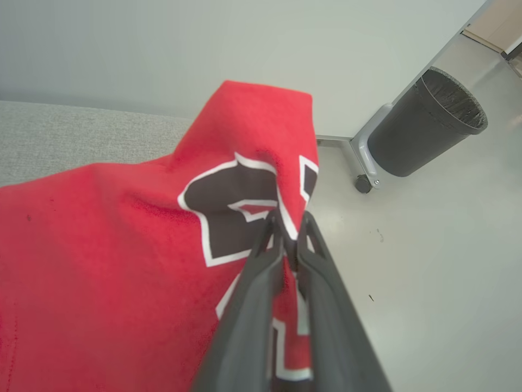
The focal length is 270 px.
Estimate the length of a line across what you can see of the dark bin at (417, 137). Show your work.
True span ≈ 40.6 cm
Edges: (385, 170), (466, 89)
Span in the image = √((466 − 385)² + (170 − 89)²) = 115 px
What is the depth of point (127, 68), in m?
0.503
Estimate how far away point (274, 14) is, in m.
0.487
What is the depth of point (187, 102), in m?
0.606
